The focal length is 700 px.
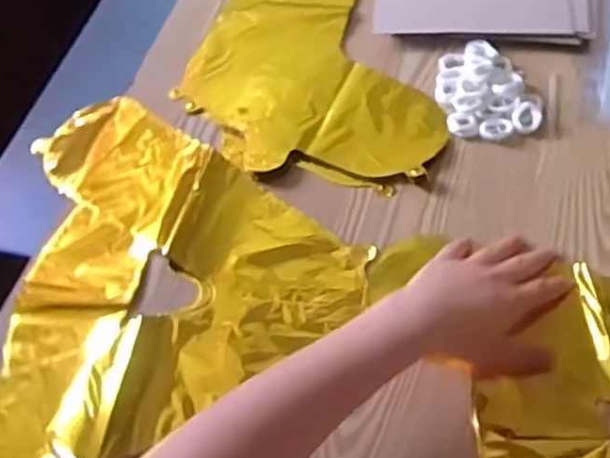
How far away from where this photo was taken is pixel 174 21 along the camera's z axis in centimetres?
76.9

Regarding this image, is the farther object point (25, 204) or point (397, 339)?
point (25, 204)

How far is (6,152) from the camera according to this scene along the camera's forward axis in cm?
70.1

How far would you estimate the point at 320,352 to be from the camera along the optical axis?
437mm

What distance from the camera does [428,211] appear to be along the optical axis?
58.9cm

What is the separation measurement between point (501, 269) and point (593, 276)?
3.10 inches

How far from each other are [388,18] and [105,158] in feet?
1.012

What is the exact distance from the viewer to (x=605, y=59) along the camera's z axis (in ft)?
2.132

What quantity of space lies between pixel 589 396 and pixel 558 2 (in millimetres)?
402

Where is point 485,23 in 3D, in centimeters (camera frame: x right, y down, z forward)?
(18.0, -20.4, 68.3)

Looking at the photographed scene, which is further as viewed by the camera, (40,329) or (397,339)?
(40,329)

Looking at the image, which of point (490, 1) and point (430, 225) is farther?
point (490, 1)

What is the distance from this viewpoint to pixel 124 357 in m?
0.552

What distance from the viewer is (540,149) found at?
60.5 cm

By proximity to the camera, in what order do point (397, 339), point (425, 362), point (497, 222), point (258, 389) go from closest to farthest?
point (258, 389), point (397, 339), point (425, 362), point (497, 222)

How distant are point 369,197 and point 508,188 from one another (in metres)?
0.121

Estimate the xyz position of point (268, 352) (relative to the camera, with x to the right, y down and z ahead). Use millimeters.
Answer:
(-27, 97, 548)

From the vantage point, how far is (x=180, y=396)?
20.80 inches

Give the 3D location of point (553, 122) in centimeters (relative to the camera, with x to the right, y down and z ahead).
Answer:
(22.7, -9.7, 61.9)

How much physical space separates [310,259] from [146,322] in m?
0.141

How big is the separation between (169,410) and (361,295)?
0.168 m

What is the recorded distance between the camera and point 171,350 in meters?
0.546

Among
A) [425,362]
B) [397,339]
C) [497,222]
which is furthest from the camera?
[497,222]
